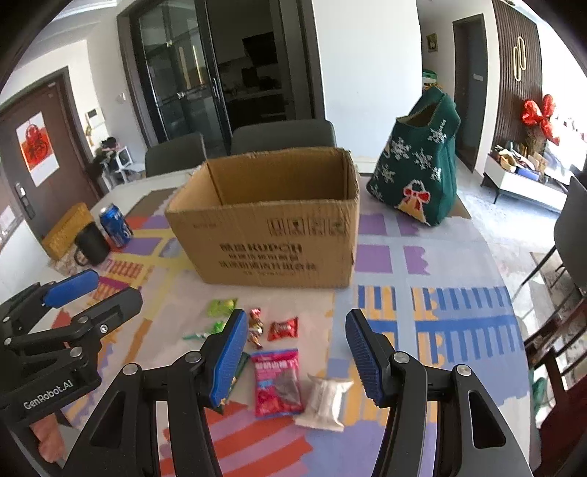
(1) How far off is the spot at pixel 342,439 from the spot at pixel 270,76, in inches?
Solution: 153.8
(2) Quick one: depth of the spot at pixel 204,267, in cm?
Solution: 31.2
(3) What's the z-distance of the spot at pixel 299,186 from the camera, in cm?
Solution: 35.6
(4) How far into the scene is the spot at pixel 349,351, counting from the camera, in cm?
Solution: 24.9
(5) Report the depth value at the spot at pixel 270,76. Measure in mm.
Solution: 2708
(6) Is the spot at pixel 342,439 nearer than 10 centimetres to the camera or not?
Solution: No
